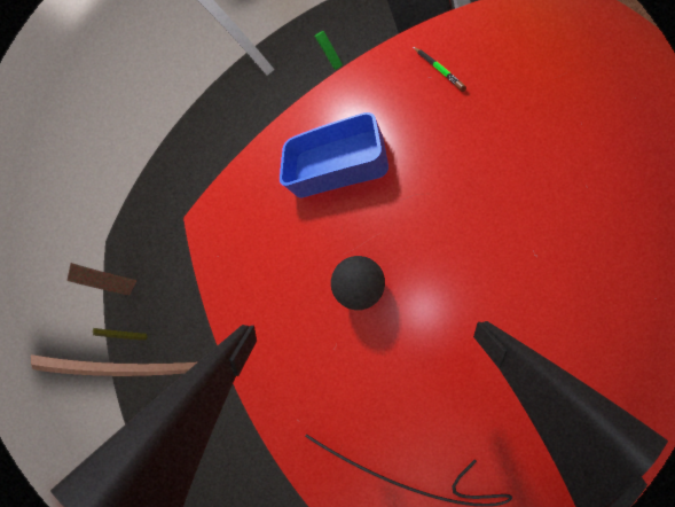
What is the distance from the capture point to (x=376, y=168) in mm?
226

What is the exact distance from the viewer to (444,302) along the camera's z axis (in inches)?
7.43

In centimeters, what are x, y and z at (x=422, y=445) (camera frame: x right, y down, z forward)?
(7.5, 17.3, 15.9)

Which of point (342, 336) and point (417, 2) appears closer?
point (342, 336)

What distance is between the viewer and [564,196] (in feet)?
0.51

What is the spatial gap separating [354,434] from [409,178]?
259 mm

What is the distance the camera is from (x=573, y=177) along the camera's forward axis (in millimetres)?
153

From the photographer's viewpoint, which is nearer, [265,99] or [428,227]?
[428,227]

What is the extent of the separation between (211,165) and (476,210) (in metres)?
2.45

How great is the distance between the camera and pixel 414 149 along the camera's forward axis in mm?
234

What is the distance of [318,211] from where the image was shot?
0.863 feet

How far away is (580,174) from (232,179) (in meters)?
0.47

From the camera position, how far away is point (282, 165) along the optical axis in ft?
0.86

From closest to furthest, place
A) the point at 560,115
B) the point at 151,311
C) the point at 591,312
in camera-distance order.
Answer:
the point at 591,312, the point at 560,115, the point at 151,311

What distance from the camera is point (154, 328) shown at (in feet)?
6.18

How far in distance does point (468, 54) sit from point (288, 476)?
2.016 ft

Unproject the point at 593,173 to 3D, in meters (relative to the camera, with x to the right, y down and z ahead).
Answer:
(0.271, -0.083, 0.141)
